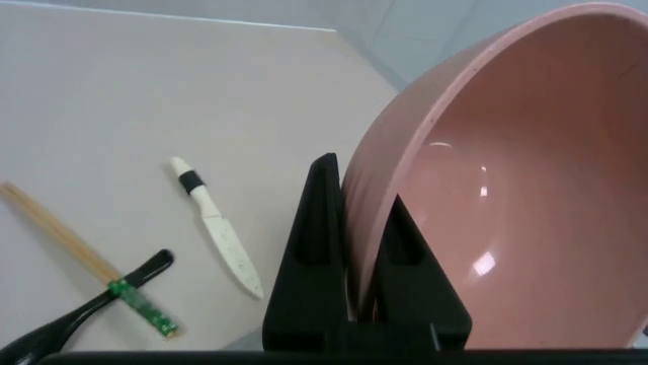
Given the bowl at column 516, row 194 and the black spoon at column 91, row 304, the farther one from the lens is the black spoon.
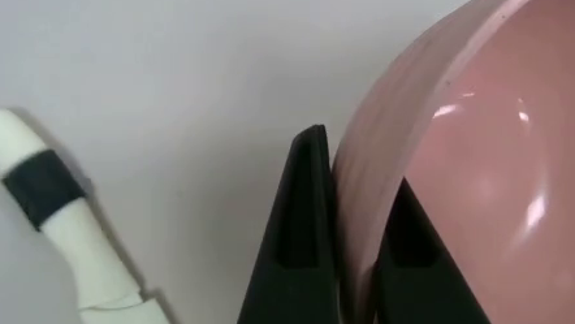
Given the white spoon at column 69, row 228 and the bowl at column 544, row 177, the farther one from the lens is the white spoon.
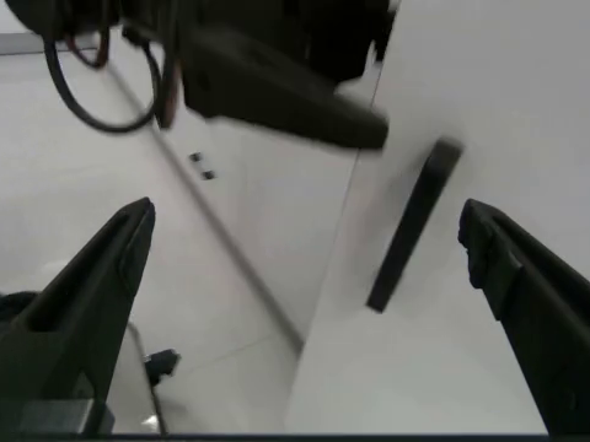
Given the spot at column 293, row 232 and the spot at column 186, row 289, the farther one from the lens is the spot at column 186, row 289.
